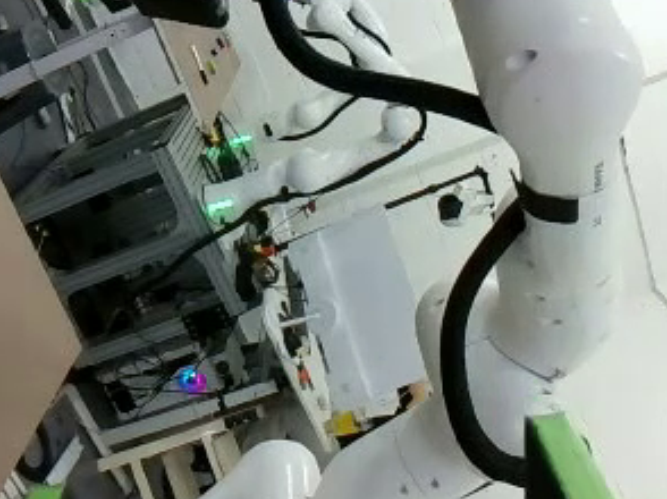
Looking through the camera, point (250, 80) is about 3.66 meters away.
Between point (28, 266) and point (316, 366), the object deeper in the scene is point (316, 366).
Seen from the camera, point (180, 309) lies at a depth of 2.74 meters.
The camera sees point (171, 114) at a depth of 2.71 meters.
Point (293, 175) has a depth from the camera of 2.70 meters.
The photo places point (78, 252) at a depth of 2.66 meters.
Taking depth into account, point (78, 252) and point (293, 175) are 0.77 meters apart.
